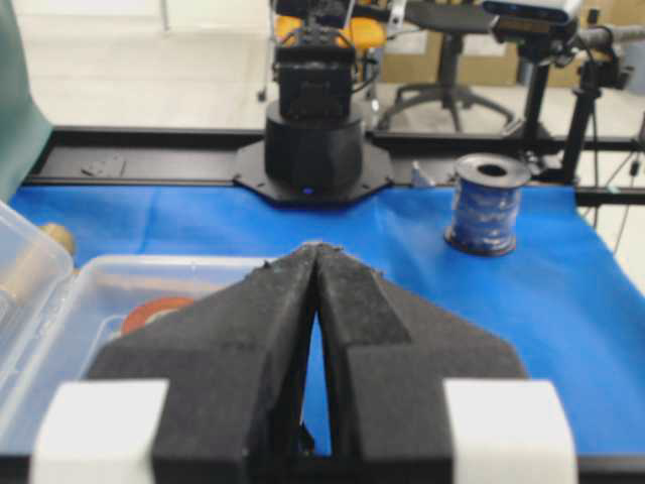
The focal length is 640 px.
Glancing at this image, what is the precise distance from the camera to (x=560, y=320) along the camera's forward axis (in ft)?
0.344

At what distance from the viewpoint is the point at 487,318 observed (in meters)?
0.129

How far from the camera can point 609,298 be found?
0.591 m

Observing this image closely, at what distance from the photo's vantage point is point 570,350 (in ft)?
0.307

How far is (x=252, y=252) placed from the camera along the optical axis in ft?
2.173

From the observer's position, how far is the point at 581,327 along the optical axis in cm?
10.1

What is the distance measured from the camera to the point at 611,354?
0.091m

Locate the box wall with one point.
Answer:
[60, 304]

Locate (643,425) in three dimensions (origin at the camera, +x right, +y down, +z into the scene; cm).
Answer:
(4.6, 2.6, 8.8)

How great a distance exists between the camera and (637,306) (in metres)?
0.583
